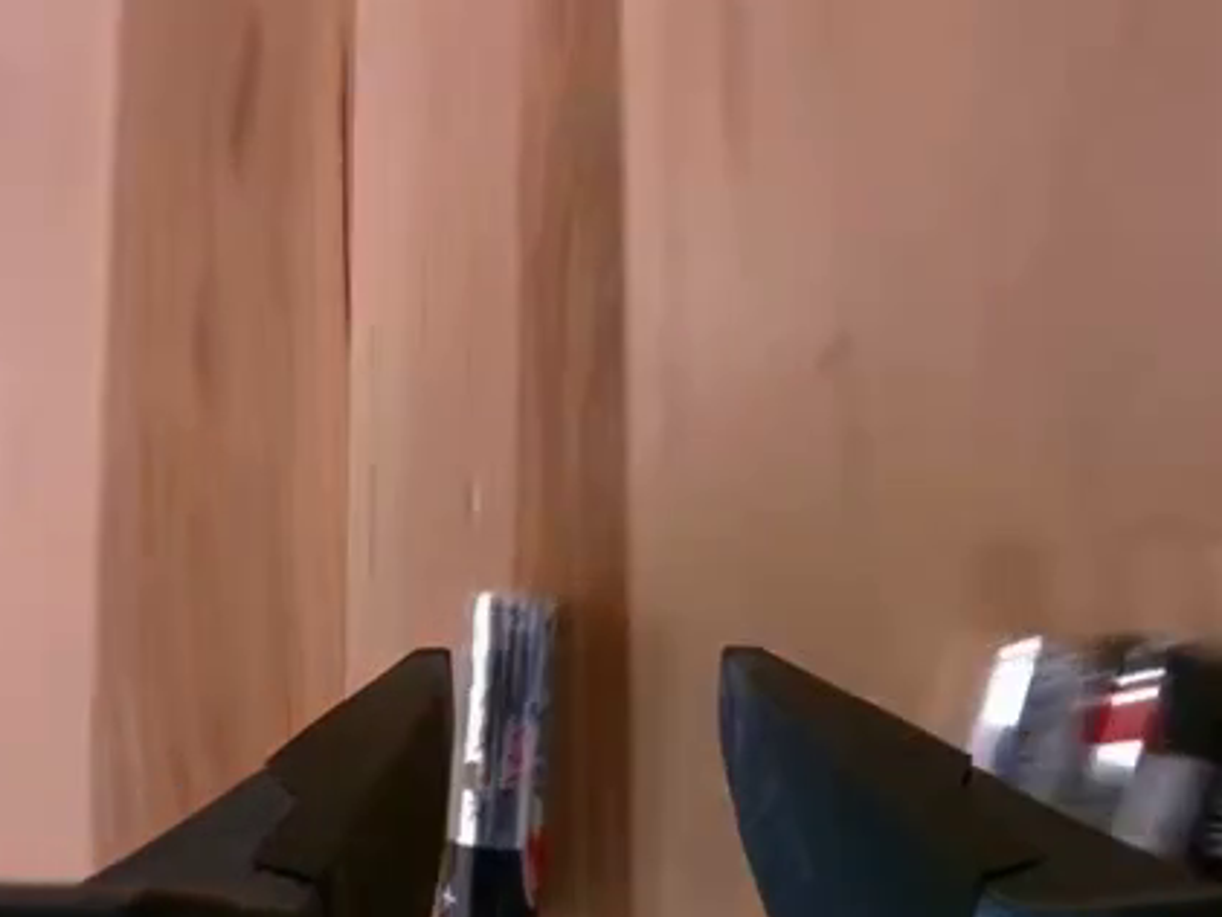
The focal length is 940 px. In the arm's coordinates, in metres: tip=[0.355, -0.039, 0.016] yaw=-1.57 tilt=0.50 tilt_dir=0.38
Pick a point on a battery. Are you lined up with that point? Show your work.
Battery: at (491, 840)
Going straight down, the gripper lands at: (622, 684)
Offset right in the picture ≈ -0.018 m
Offset up in the picture ≈ -0.021 m
Picture right, in the arm's axes = (cos(yaw), sin(yaw)) = (cos(-1.57), sin(-1.57)) = (0.001, -1.000)
Picture up, in the arm's axes = (-sin(yaw), cos(yaw)) = (1.000, 0.001)
Move = offset right × picture right + offset up × picture up = -0.018 × (0.001, -1.000) + (-0.021) × (1.000, 0.001) = (-0.021, 0.018) m
Goal = tip + move = (0.355, -0.039) + (-0.021, 0.018) = (0.334, -0.021) m
Distance to move = √((-0.021)² + 0.018²) = 0.028 m
Lined up (within 0.02 m)? 0.028 ≥ 0.02, so no
